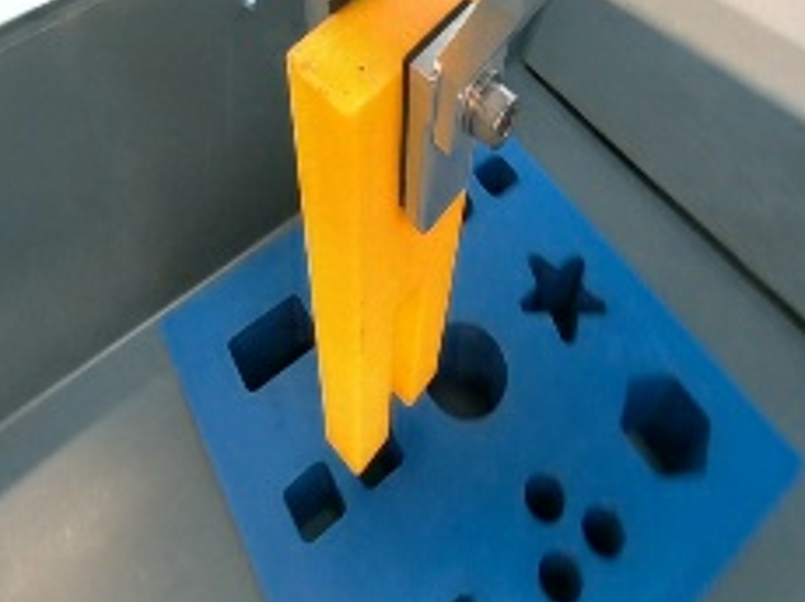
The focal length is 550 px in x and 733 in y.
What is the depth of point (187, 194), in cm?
33.9
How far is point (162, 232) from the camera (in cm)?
33.8
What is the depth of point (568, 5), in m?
0.42
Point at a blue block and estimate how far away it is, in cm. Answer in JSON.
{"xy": [579, 474], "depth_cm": 24.9}
